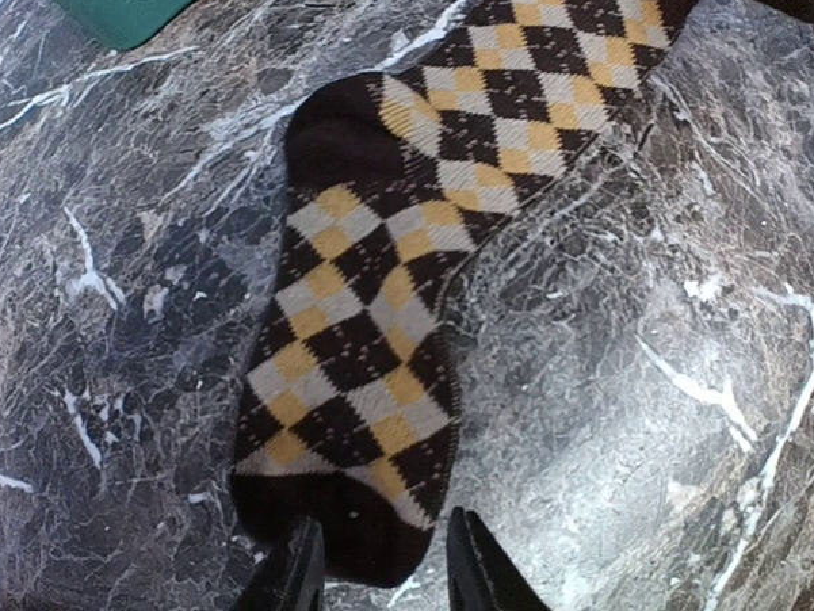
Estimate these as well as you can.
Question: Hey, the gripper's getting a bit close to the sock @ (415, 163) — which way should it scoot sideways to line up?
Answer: right

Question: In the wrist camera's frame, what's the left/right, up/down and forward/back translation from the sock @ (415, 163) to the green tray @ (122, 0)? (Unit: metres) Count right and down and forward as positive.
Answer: -0.140, -0.097, 0.013

